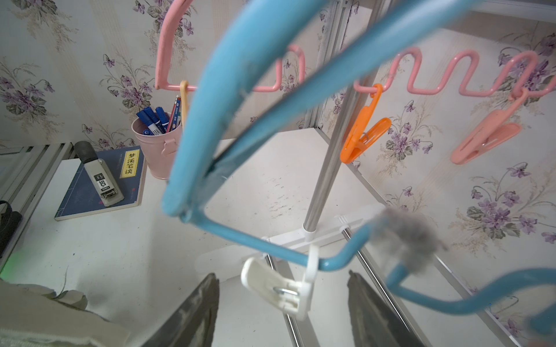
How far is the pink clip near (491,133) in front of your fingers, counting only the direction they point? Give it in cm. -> 13.0 centimeters in the pointing direction.
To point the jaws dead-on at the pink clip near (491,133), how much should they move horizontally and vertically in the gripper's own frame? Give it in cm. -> Jog 21.0 centimeters to the right and 3.4 centimeters up.
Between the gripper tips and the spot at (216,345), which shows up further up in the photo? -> In the photo, the gripper tips appear further up.
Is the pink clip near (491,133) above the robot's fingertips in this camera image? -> Yes.
